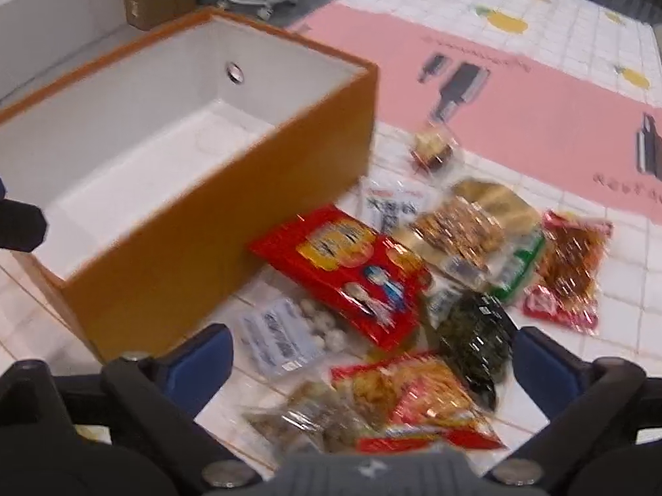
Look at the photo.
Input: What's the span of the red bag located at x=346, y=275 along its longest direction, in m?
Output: 0.121 m.
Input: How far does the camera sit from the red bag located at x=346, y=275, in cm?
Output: 32.5 cm.
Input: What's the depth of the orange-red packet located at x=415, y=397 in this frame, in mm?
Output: 252 mm.
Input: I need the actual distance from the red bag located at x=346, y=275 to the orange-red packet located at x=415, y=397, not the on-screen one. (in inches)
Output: 4.0 in.
